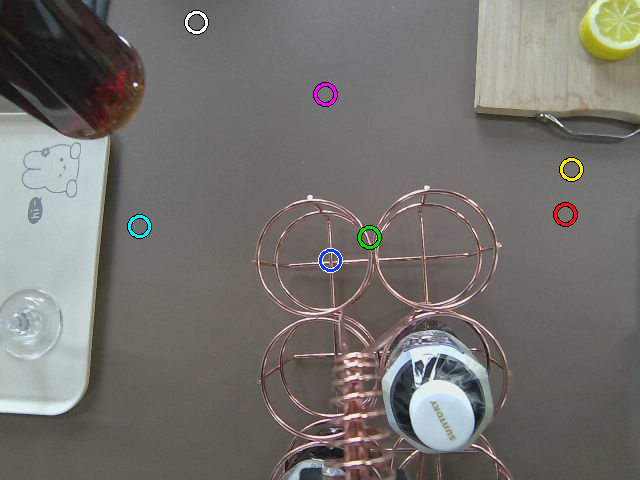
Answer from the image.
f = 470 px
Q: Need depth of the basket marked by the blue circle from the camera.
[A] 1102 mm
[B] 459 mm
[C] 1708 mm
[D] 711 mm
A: B
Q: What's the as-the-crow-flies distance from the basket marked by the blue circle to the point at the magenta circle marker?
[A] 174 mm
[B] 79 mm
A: A
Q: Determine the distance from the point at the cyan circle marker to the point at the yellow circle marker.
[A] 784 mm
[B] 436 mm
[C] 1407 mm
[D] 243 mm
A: B
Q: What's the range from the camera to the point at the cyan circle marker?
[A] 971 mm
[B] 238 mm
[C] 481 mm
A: C
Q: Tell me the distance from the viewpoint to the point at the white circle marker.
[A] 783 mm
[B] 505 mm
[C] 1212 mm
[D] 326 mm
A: B
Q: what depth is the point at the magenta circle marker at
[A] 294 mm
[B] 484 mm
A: B
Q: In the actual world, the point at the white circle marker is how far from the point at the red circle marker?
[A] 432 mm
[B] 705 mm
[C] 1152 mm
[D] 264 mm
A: A
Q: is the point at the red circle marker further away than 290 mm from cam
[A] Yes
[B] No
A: A
